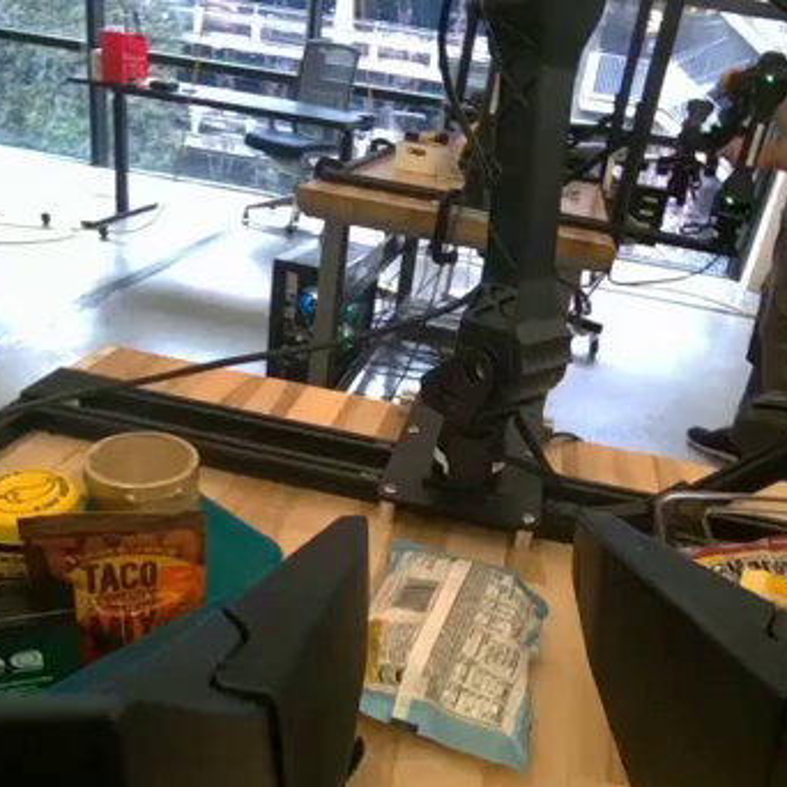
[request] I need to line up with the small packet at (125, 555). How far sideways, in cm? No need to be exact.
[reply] 15cm left
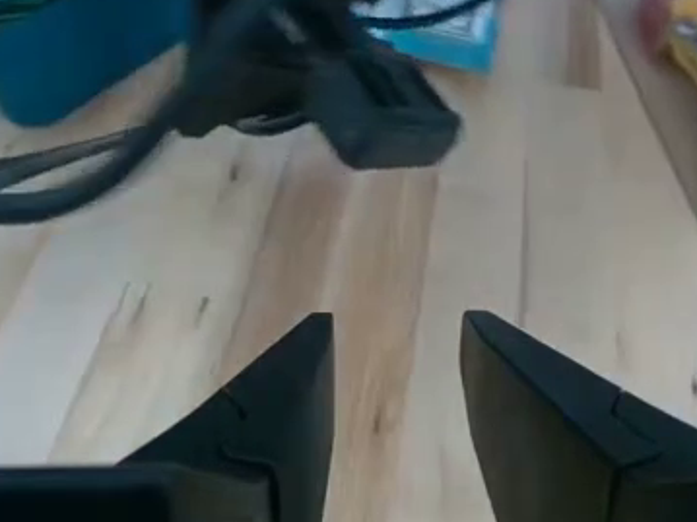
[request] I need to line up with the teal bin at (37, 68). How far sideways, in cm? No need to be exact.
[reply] 16cm left
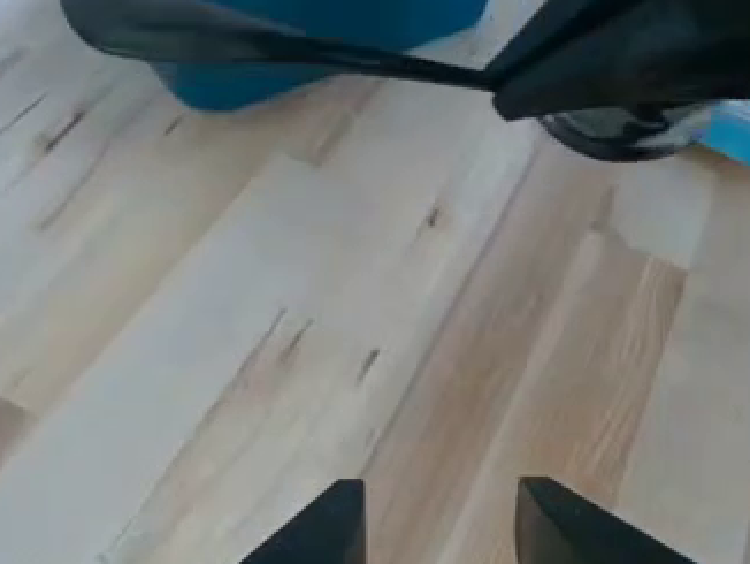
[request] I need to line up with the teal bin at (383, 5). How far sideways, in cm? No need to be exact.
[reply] 1cm left
